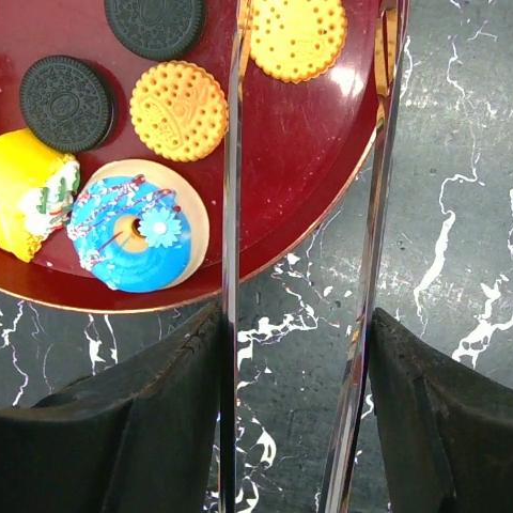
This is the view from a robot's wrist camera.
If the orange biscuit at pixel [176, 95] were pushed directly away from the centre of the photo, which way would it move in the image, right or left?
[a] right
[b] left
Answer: [b] left
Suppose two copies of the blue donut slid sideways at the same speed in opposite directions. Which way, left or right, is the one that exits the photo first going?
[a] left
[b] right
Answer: [a] left
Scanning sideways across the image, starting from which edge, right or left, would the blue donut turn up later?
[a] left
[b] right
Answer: [b] right
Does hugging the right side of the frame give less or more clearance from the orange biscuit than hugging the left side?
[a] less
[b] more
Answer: [b] more
